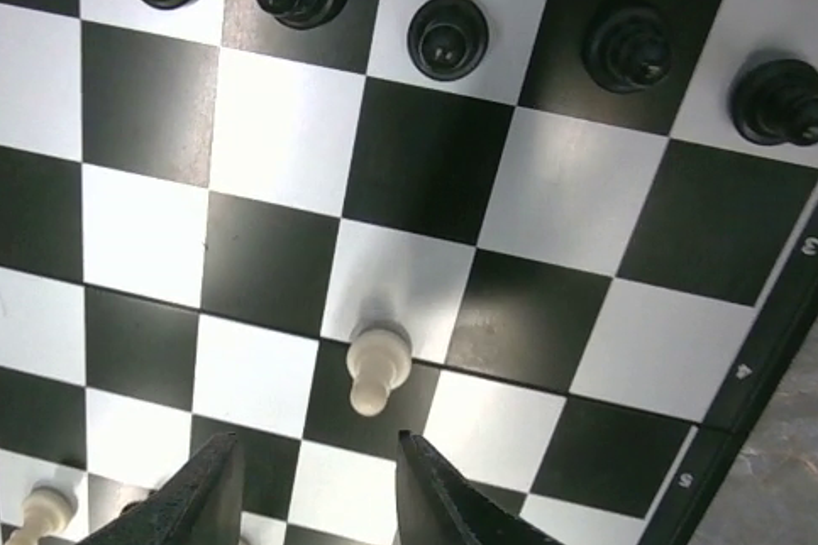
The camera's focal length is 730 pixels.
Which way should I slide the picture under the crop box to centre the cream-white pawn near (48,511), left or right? Right
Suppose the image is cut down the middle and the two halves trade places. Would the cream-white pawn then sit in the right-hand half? Yes
